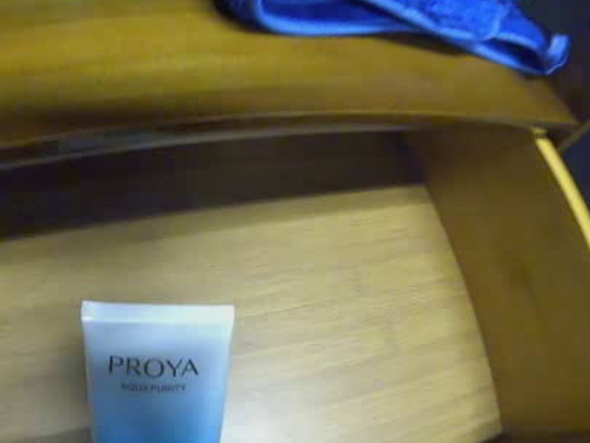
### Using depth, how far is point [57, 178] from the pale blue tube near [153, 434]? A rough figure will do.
18 cm

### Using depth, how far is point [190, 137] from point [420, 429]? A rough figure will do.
22 cm

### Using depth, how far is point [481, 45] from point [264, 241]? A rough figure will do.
17 cm

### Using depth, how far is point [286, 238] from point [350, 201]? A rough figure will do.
5 cm

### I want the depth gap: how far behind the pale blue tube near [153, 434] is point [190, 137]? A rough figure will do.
4 cm

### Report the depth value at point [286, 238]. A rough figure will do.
26 cm

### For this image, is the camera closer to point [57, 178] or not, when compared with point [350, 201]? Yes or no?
yes

